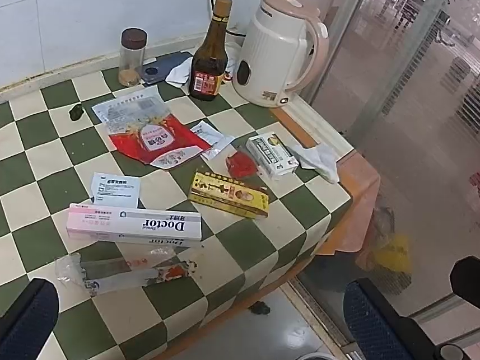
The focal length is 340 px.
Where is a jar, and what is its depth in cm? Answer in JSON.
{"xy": [134, 38], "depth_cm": 63.8}
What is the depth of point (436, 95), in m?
0.634
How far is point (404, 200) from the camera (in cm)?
80.1
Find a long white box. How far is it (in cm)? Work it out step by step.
Pixel: (102, 223)
Edge pixels: (67, 219), (201, 230)
Span in the image = sqrt((201 - 67)^2 + (230 - 219)^2) = 134 px
Real span: about 20.2 cm
Depth = focal length * real span / span in the image = 340 * 20.2 / 134 = 51.3 cm
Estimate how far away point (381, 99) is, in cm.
76.3
